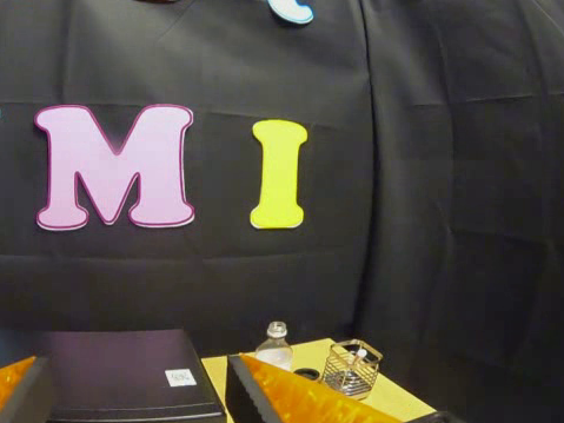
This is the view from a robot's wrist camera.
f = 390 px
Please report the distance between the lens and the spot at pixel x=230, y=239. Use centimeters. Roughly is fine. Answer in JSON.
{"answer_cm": 92}
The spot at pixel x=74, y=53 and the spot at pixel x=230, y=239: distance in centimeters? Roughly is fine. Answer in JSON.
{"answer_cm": 62}
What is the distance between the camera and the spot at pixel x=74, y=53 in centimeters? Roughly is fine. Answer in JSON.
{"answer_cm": 70}
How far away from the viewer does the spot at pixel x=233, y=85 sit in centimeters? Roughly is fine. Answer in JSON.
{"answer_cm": 91}
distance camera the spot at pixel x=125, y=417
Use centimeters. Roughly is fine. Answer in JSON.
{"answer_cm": 29}
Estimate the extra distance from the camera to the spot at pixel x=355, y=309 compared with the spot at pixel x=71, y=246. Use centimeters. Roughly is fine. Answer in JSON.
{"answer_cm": 45}
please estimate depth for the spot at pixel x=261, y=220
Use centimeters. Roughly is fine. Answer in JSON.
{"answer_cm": 97}
